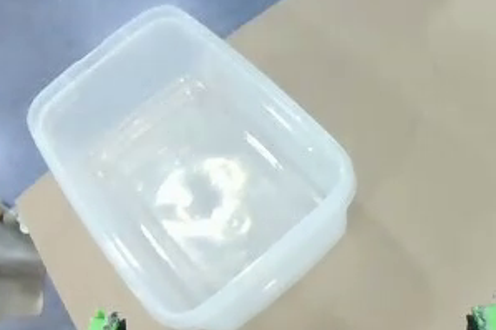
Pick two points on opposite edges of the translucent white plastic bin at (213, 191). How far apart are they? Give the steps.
Real size: about 21.3 cm
Edge pixels: (99, 244), (283, 91)
Size in the image = sqrt((283 - 99)^2 + (244 - 91)^2) = 239 px
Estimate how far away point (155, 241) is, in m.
0.618
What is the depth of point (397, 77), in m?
0.669
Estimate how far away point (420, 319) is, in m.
0.531
